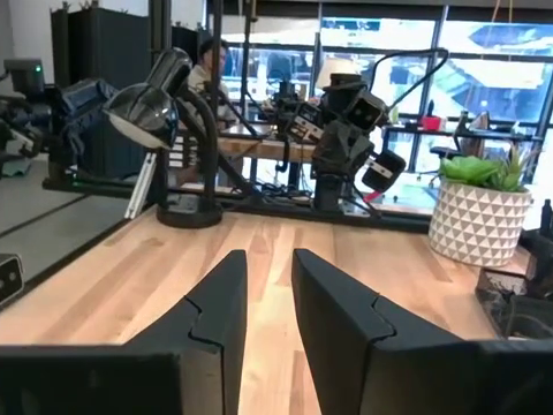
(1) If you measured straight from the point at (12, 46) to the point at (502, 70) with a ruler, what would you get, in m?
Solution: It comes to 5.289 metres.
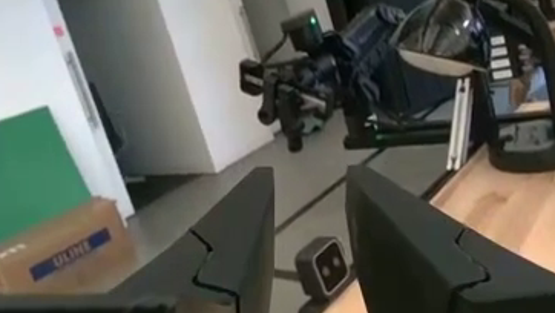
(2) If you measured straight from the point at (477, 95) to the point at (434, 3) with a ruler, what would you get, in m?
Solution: It comes to 0.199 metres.
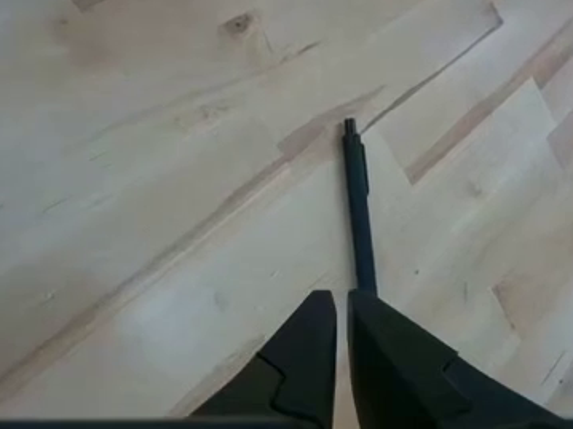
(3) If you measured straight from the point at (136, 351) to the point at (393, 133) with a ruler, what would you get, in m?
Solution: It comes to 0.192 metres.
